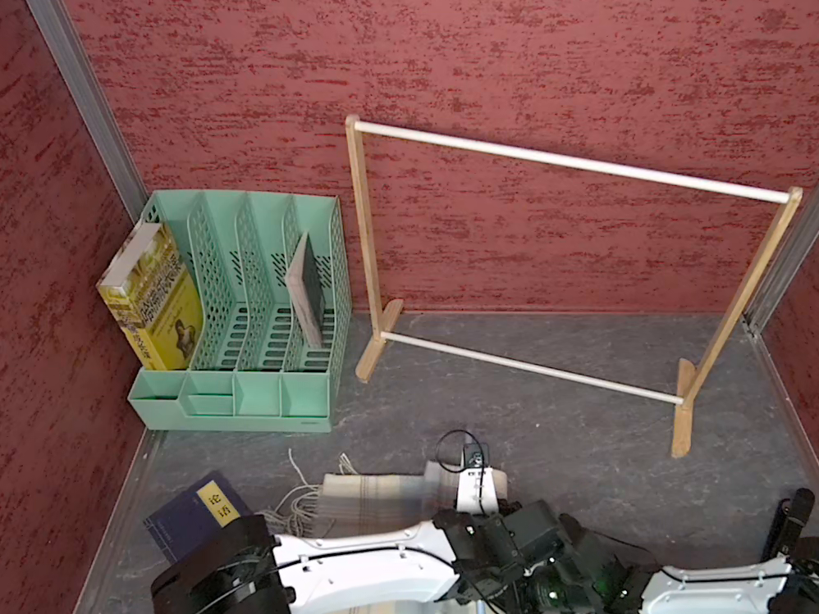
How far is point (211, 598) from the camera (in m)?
0.475
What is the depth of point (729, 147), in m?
0.983
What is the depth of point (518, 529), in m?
0.637
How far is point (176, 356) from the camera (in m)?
1.059
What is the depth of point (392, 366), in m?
1.155
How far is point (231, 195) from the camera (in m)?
1.056
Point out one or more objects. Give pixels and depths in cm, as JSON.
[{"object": "wooden clothes rack", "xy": [385, 313], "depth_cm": 122.5}, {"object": "yellow book", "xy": [148, 288], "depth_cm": 95.7}, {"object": "green plastic file organizer", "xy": [244, 375], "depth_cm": 104.6}, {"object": "dark thin book in organizer", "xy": [303, 281], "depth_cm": 103.1}]
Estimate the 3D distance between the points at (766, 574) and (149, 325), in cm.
91.5
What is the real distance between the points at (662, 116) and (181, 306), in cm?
87.3
